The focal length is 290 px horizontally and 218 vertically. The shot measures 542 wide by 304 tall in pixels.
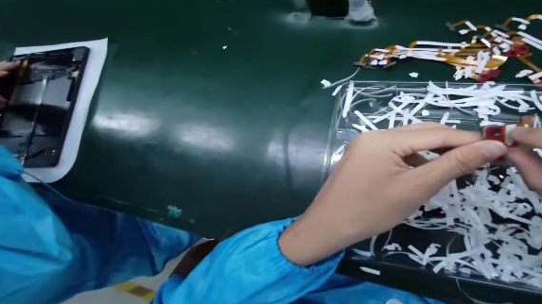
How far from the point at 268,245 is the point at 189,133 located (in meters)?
0.217

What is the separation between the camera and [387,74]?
0.294 m

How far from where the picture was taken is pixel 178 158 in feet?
1.209

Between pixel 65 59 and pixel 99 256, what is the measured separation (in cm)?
40.3

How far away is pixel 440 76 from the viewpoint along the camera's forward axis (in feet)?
0.907

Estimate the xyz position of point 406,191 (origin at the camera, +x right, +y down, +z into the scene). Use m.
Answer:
(0.079, 0.030, 0.165)

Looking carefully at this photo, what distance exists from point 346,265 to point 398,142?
0.188 meters

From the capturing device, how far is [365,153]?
17.2 centimetres

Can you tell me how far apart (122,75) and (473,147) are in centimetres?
45.4

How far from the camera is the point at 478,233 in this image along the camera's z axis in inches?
9.31

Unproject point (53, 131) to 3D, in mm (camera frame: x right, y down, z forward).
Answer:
(-308, -41, 458)

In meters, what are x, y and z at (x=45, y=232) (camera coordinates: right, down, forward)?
(-0.215, 0.102, 0.321)

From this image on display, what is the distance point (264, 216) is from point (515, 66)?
322 millimetres

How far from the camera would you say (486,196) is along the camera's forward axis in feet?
0.780

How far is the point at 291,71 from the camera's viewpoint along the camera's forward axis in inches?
13.36

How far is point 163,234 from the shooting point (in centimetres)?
60.3

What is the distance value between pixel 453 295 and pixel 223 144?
11.29 inches

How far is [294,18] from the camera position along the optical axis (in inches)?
13.61
